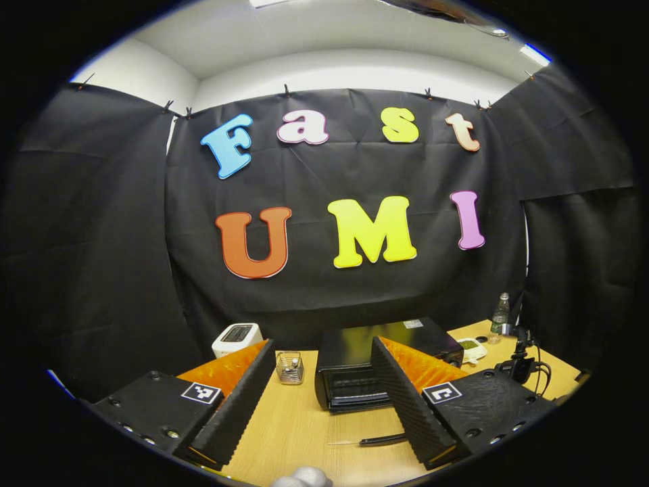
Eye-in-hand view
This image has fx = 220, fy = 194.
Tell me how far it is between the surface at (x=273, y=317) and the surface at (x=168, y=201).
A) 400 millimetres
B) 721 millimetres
B
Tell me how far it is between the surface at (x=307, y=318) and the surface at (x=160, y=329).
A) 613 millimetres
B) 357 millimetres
A
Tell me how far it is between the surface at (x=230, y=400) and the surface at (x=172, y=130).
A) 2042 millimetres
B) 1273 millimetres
B
